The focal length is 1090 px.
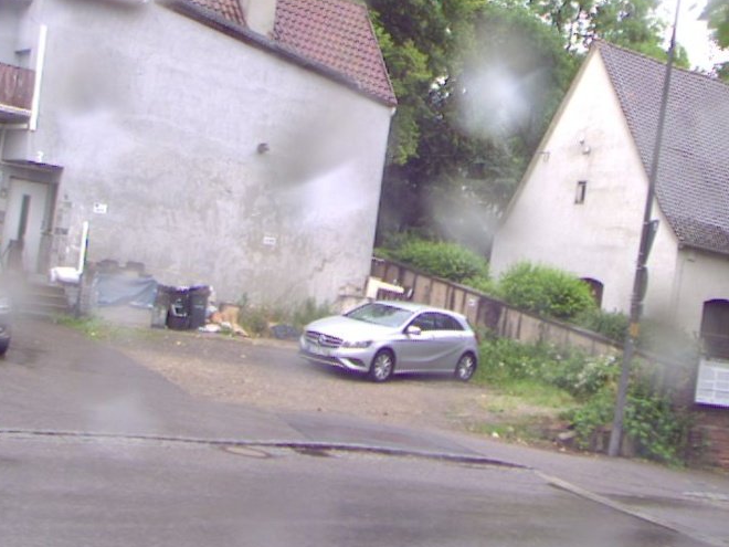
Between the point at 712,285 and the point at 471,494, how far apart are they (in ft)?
71.3

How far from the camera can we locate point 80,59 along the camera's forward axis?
25.3 metres

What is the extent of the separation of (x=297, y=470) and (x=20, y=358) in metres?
6.62

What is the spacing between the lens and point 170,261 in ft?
87.0

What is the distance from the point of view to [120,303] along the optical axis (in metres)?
23.2

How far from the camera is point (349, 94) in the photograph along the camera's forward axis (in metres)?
28.6

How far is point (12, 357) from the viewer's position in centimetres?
1602

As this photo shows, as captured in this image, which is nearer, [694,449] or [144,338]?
[694,449]

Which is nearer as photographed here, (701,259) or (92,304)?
(92,304)

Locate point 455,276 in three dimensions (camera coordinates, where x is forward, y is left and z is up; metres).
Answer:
(29.49, -2.49, -0.10)

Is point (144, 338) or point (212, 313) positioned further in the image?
point (212, 313)

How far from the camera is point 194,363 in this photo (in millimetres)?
19034

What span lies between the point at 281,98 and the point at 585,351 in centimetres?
1036

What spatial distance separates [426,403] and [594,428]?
2.90 m

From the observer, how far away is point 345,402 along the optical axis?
58.4 feet

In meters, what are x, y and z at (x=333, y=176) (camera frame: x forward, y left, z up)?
(28.44, 0.79, 2.42)

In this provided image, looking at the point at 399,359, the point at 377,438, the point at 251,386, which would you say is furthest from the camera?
the point at 399,359

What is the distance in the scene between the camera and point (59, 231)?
25256 mm

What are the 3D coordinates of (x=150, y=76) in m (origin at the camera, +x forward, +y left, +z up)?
(26.12, 5.04, 4.47)

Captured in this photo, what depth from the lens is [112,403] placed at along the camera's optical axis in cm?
1336

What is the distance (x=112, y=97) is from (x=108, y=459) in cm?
1738

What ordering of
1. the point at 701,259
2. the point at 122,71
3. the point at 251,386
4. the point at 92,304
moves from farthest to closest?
the point at 701,259
the point at 122,71
the point at 92,304
the point at 251,386

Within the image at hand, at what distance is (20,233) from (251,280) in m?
5.57
